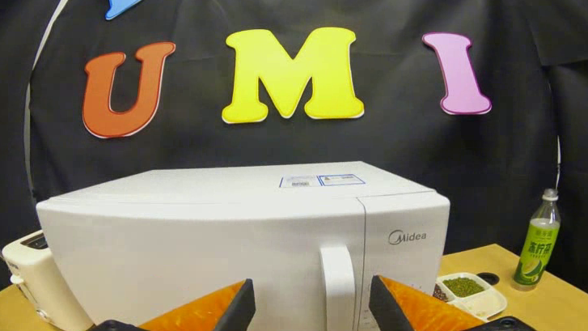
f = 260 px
- how far away is the point at 265,42 from the camera in this shot
[A] 349 mm
[B] 580 mm
- [B] 580 mm
- how far away is the point at 110,260 from the camera in this shot
[A] 77 mm
[B] 167 mm
[C] 35 mm
- [B] 167 mm
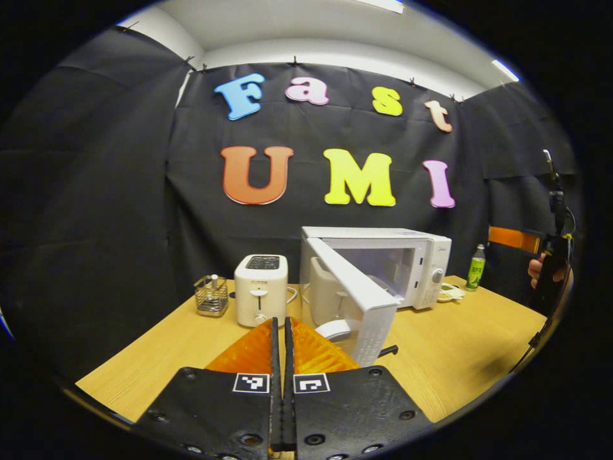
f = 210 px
- how far away is the point at 316,93 from the camera in this shot
[A] 3339 mm
[B] 817 mm
[C] 1651 mm
[D] 404 mm
- [B] 817 mm
- how far away is the point at 374,318 from the camera in this shot
[A] 126 mm
[B] 585 mm
[C] 271 mm
- [A] 126 mm
